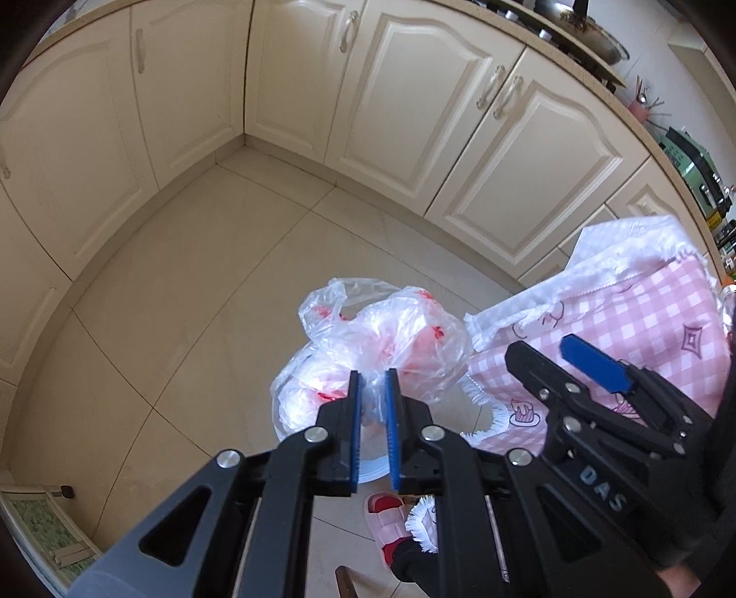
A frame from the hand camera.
Query: How far is the surface at column 455, row 139 from where the picture was taken?
Result: roughly 64.5 cm
Query: Would the surface at column 165, row 441 be more than 40 cm from the camera in this shot?
Result: yes
Query: I need to know: is the surface at column 353, row 520 over 29 cm from the camera?
Result: yes
